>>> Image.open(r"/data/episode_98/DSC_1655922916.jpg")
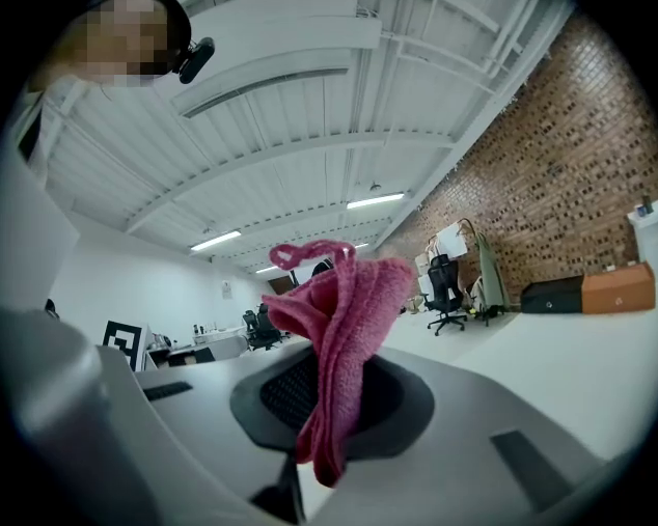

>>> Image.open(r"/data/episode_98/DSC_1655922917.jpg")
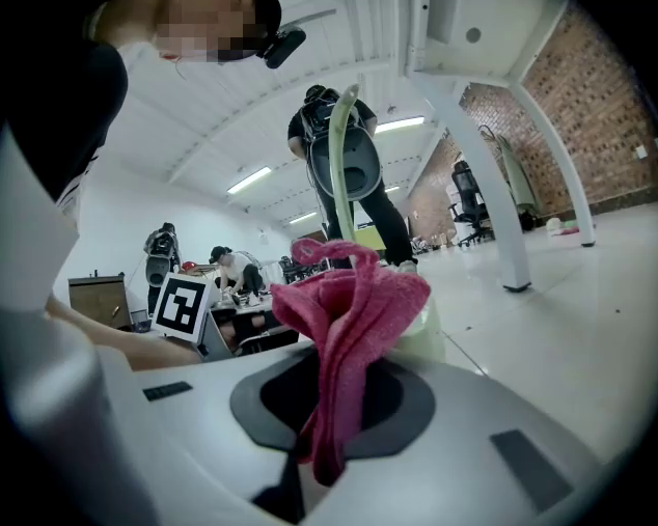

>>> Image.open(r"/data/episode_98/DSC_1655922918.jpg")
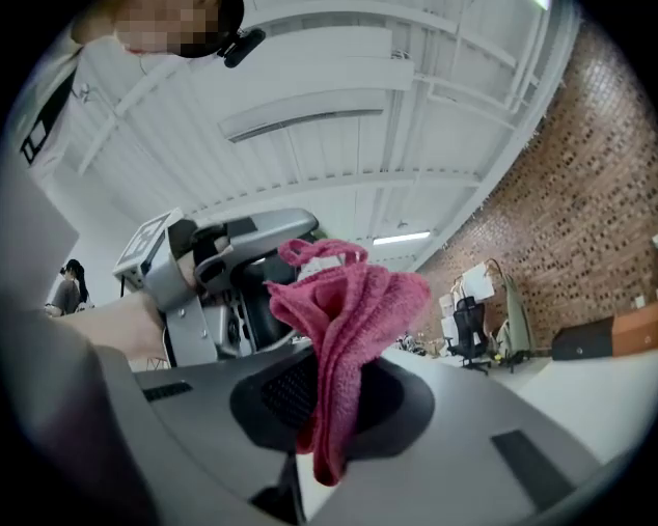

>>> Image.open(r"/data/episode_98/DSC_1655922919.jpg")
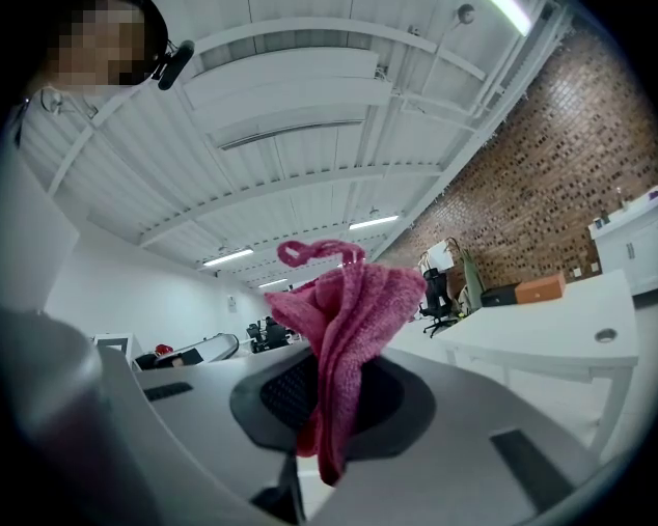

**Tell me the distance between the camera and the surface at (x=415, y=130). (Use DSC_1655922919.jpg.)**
1.63 meters

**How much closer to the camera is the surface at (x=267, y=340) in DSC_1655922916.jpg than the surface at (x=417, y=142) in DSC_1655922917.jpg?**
0.47 meters

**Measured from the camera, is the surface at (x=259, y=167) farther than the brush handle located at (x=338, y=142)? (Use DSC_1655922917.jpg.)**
yes

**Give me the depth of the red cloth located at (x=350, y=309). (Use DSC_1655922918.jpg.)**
0.08 meters

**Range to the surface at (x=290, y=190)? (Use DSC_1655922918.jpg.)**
1.99 meters

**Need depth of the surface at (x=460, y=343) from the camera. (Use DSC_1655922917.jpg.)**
0.18 meters

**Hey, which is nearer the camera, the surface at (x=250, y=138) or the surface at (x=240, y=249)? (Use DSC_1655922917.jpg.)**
the surface at (x=250, y=138)

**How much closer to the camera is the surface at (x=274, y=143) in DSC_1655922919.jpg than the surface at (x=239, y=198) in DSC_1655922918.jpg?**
0.53 meters

